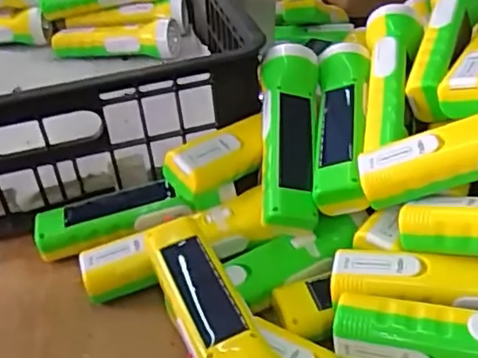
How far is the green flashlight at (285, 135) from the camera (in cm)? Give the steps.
Edge pixels: (288, 42), (288, 228)
Real size ≈ 15.3 cm
Apparent size = 228 - 42 = 186 px
Focal length ≈ 590 px
Depth = focal length * real size / apparent size = 590 * 15.3 / 186 = 48.5 cm
